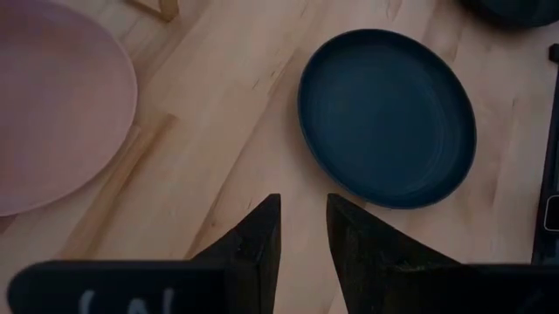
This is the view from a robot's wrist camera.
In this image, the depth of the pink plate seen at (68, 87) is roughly 26.2 cm.
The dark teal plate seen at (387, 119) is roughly 19.8 cm across.
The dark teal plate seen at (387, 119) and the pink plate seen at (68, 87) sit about 32.0 cm from each other.
